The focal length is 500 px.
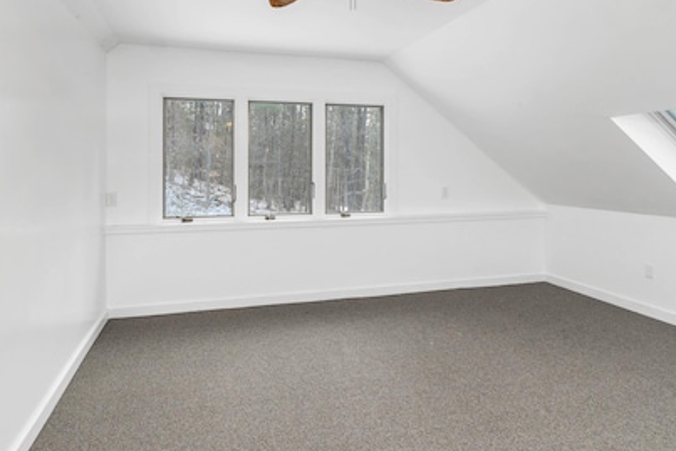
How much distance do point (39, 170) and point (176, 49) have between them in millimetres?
2092

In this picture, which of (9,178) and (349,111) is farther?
(349,111)

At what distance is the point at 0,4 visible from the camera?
1.83m

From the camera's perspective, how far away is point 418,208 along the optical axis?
4.77 metres

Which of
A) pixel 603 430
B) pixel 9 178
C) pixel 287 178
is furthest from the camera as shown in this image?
pixel 287 178

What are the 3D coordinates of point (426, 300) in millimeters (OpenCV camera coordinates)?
(784, 652, 4498)

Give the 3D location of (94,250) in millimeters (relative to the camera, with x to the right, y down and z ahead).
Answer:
(-1704, 167, 3524)

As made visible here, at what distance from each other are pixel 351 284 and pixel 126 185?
208 cm

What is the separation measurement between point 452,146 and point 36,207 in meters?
3.66

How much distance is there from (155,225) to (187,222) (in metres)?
0.25

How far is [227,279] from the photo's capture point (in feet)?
13.9

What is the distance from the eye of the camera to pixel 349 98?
4454 mm

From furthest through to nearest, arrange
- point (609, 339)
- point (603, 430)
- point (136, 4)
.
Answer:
point (609, 339), point (136, 4), point (603, 430)

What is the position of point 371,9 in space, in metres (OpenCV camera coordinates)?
(0.21, -1.35, 3.02)

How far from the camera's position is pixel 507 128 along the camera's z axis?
13.7 ft

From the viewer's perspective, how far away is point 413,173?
474 cm

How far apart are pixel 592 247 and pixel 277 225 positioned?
2869 millimetres

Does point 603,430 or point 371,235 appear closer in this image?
point 603,430

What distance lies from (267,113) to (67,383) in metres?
2.53

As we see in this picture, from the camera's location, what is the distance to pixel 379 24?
3330 mm

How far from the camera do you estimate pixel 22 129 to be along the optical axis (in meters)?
2.06

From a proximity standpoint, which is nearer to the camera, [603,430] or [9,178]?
[9,178]

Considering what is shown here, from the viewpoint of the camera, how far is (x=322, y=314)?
411 centimetres
